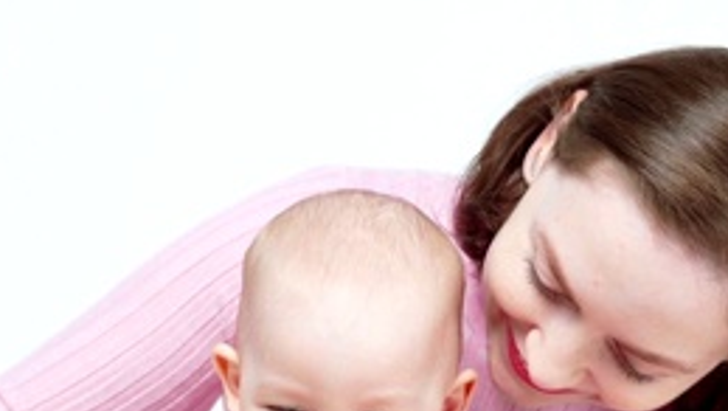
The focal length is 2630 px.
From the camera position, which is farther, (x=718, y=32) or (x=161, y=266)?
(x=718, y=32)

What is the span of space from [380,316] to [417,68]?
2628mm

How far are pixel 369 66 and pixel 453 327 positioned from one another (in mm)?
2559

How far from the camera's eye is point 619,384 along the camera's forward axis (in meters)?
2.27

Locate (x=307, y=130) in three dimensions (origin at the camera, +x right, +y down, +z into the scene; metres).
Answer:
(-0.10, -0.13, 4.57)

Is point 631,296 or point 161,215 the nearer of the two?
point 631,296

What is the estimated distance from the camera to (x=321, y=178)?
254 centimetres

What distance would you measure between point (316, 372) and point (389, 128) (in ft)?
8.16

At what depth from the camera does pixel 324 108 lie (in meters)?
4.61

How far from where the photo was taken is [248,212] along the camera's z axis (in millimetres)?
2527

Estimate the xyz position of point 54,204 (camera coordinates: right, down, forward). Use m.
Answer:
(-0.52, 0.00, 4.45)

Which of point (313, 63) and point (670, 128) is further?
point (313, 63)

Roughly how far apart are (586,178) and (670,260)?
0.36ft

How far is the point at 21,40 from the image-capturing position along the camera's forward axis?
15.5ft

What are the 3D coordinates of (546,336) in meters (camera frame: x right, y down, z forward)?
(0.16, 0.11, 2.24)

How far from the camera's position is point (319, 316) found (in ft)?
6.86

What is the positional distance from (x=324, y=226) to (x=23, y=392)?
46cm

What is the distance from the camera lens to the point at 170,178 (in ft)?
14.8

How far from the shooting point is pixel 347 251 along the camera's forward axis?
83.7 inches

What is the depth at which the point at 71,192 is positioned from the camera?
447cm

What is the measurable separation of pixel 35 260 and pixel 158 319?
6.13 ft
